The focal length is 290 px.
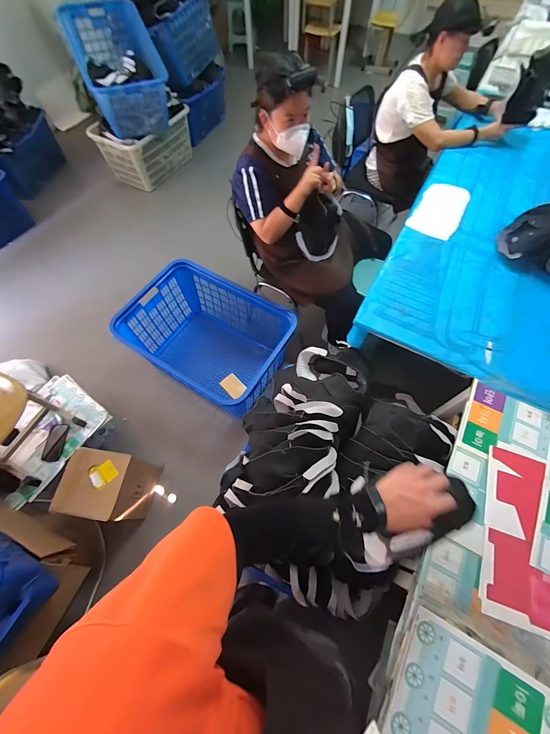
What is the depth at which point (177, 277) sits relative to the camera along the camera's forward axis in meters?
1.722

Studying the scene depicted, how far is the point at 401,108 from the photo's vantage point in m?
1.501

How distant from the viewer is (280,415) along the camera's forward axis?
926 mm

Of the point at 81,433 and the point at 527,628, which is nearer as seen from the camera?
the point at 527,628

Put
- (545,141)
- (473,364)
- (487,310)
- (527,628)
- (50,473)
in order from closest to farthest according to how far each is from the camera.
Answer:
1. (527,628)
2. (473,364)
3. (487,310)
4. (50,473)
5. (545,141)

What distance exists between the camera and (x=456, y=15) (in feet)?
4.410

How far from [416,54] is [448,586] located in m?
2.217

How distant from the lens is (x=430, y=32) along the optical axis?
138.6cm

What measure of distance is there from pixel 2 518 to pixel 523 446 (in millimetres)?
1825

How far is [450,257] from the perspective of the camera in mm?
1166

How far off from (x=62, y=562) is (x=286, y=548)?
0.847 m

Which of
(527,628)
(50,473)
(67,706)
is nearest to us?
(67,706)

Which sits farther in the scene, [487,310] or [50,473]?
[50,473]

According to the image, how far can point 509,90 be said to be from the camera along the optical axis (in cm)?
132.0

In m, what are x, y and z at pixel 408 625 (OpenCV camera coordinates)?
(0.300, 0.581, 0.659)

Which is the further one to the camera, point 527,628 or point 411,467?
point 527,628

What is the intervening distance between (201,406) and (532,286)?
5.256 feet

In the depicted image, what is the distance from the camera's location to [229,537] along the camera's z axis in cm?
34.8

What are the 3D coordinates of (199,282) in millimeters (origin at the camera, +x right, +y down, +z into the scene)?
(-451, -501, 1748)

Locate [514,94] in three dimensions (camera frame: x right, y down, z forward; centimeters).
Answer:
(108.5, -123.3, 132.5)

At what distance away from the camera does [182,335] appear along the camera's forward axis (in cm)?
187.8

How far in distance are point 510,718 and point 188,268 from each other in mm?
1950

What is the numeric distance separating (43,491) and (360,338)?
150.4 cm
